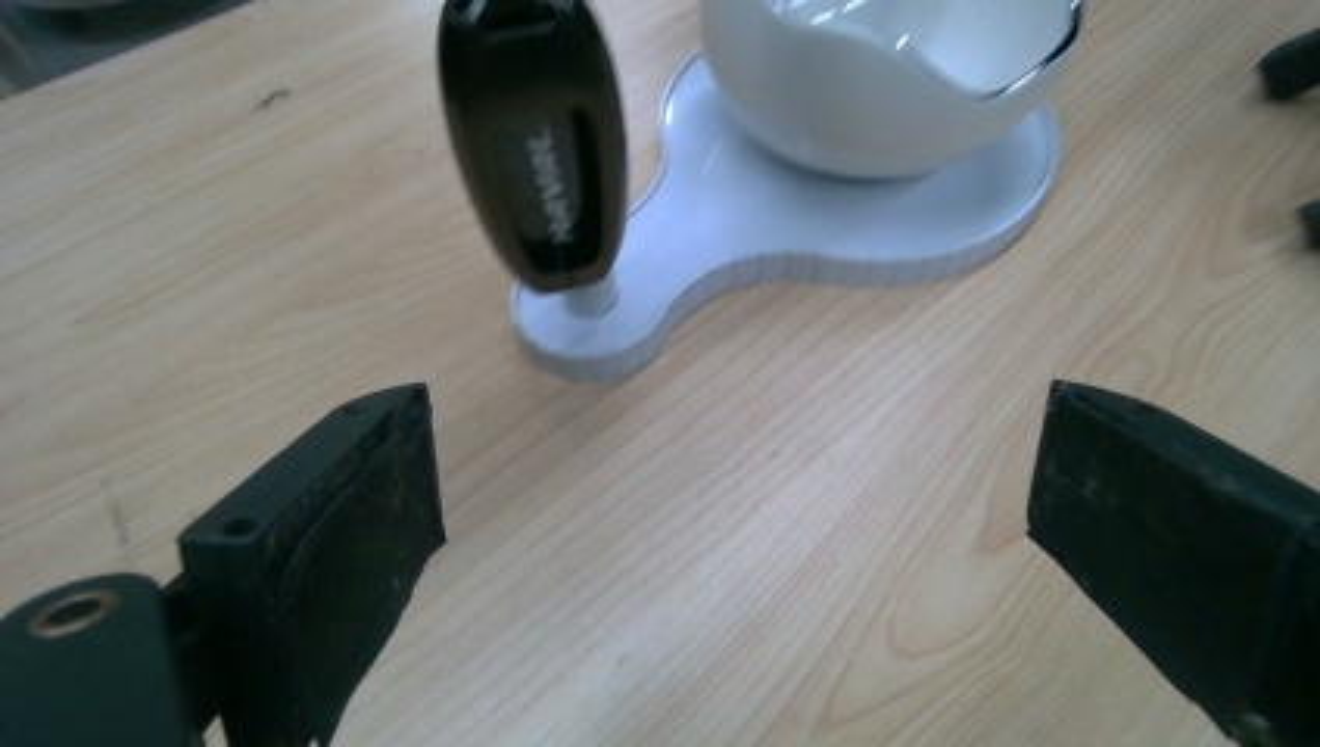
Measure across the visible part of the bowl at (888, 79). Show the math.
Physical span ≈ 10.8 cm
Edge pixels: (723, 88), (1047, 88)
Span in the image = 1047 - 723 = 324 px
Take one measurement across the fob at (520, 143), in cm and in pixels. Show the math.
Physical span ≈ 4.0 cm
Edge pixels: (455, 152), (625, 131)
Span in the image = √((625 - 455)² + (152 - 131)²) = 171 px
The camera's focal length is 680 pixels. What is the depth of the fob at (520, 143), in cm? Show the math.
Distance = focal length · physical span / span in the image = 680 · 4.0 / 171 = 15.9 cm
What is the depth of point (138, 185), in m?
0.310
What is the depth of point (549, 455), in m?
0.228
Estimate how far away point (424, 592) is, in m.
0.205
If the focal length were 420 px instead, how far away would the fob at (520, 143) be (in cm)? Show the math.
Distance = focal length · physical span / span in the image = 420 · 4.0 / 171 = 9.8 cm
